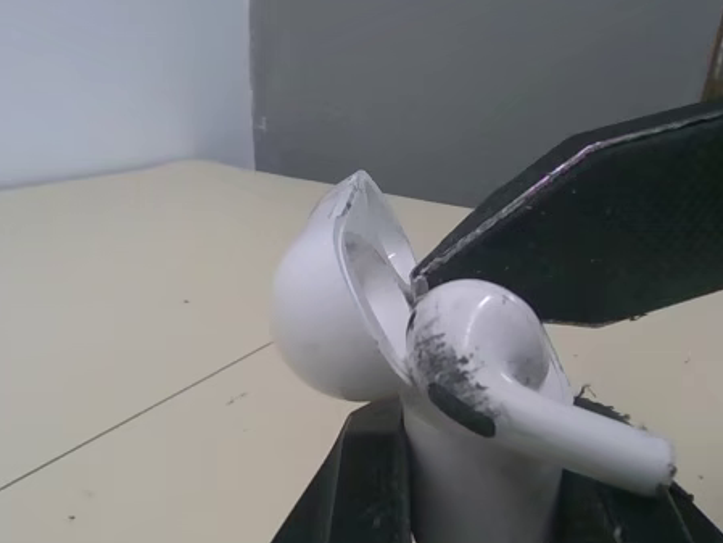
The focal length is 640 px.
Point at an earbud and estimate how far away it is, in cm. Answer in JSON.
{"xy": [482, 360], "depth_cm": 6.4}
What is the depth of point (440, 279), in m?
0.08
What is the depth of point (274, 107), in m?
0.83
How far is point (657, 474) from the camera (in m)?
0.06
